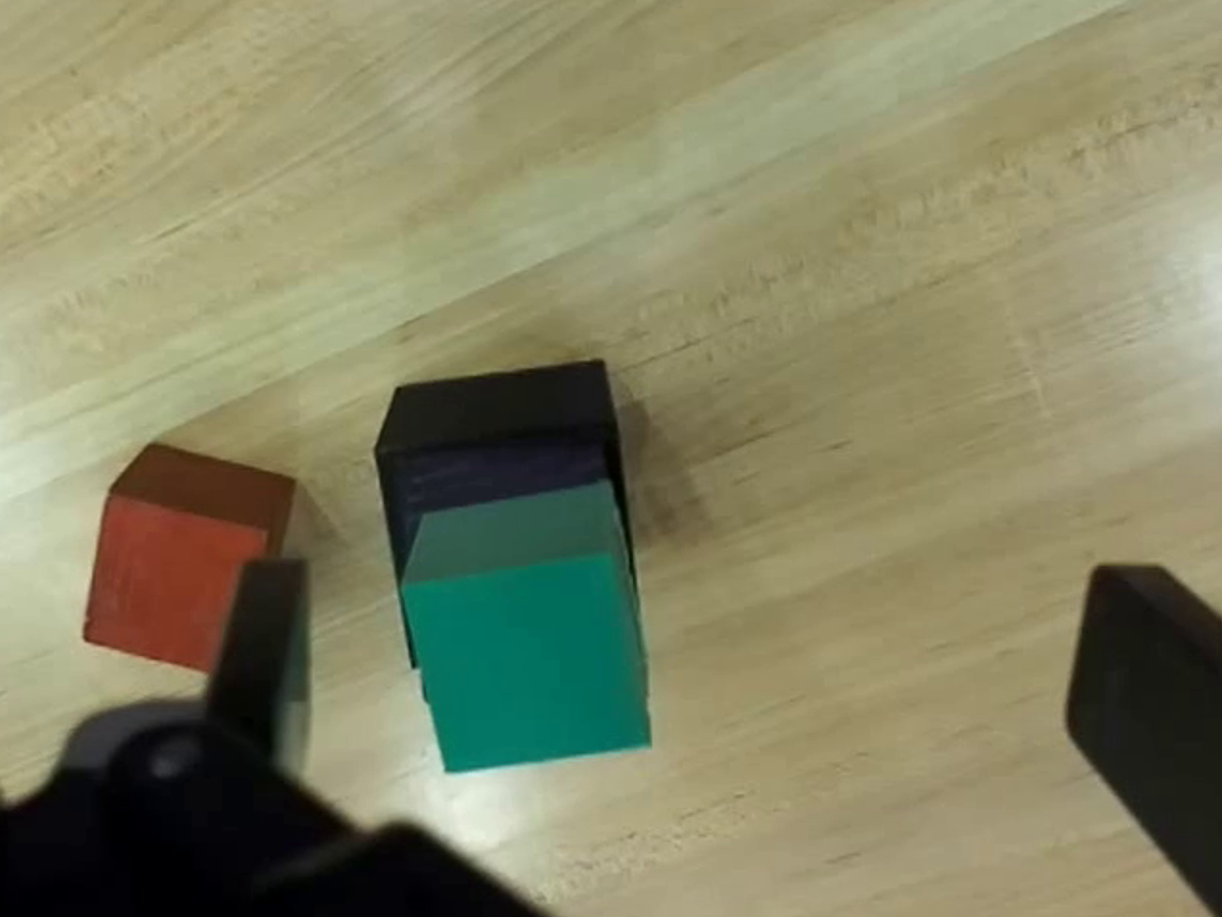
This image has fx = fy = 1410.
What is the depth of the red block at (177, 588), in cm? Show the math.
Physical size ≈ 6.6 cm
Edge pixels: (159, 660), (211, 458)
Apparent size = √((211 - 159)² + (660 - 458)²) = 209 px
Depth = focal length · physical size / apparent size = 1410 · 6.6 / 209 = 44.5 cm
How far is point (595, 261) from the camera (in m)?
0.428
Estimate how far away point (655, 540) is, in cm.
45.5
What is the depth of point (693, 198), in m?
0.420
